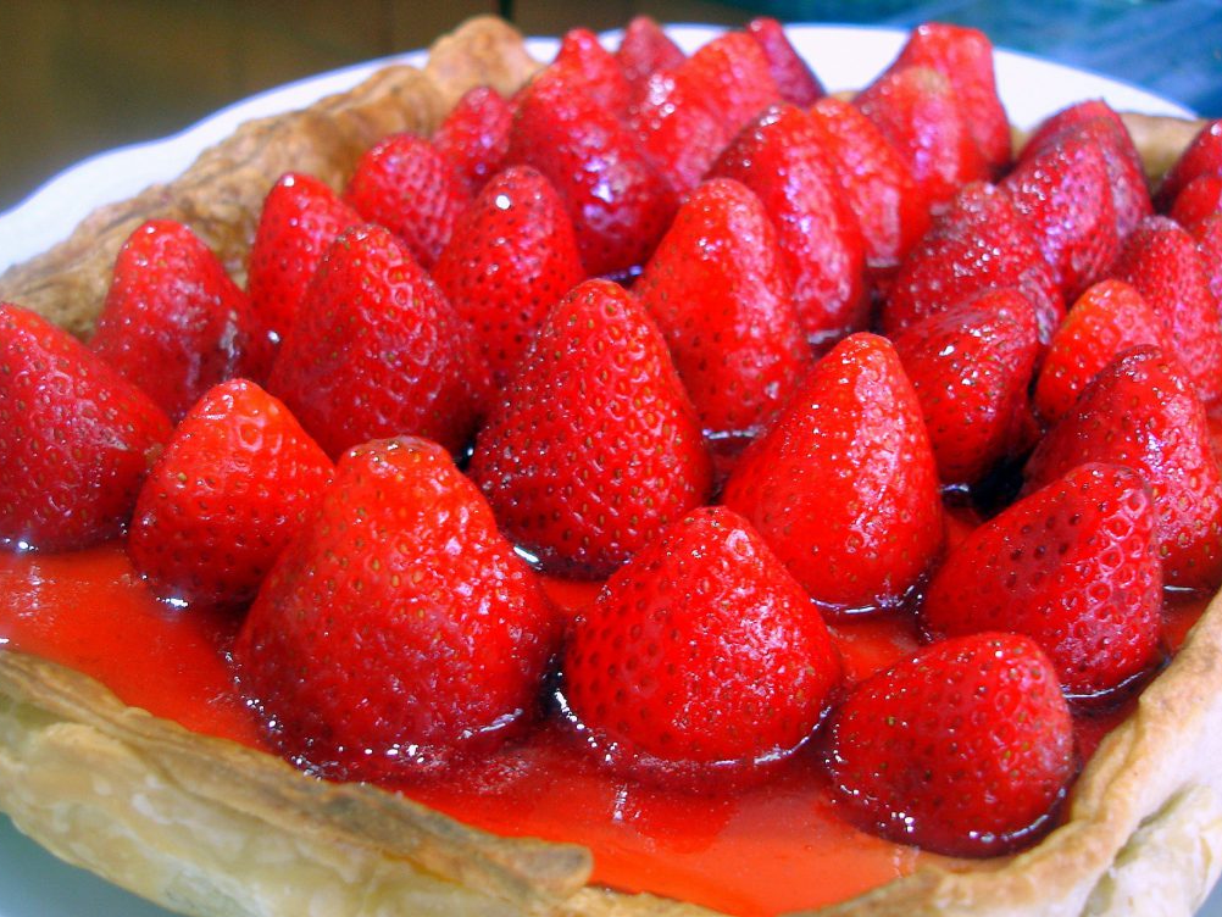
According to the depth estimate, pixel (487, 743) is 23.7 cm from the camera.
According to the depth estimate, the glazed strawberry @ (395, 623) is 23.0 cm from the camera.
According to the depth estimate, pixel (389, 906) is 22.4 cm from the camera.
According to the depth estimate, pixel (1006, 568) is 24.3 cm from the camera.
